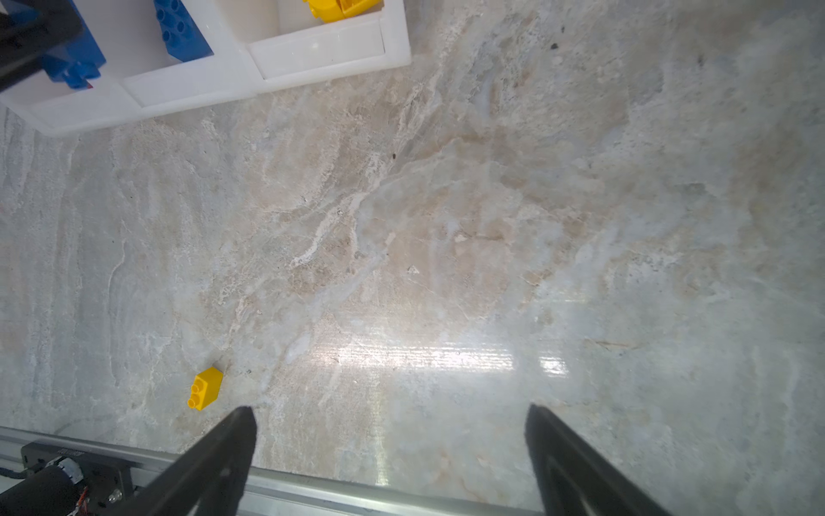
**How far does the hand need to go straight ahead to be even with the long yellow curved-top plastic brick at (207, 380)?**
6 inches.

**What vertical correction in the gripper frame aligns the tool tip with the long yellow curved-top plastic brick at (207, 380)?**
5 inches down.

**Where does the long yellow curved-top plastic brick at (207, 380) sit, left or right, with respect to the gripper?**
Left.

